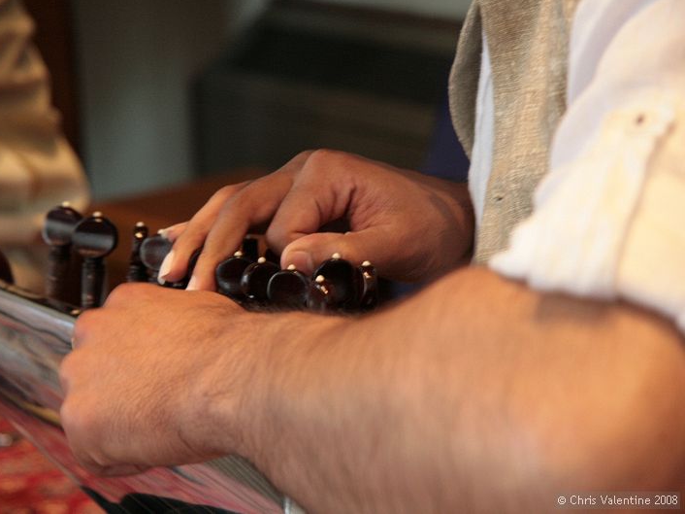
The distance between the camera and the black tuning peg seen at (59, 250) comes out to 87.3 cm.
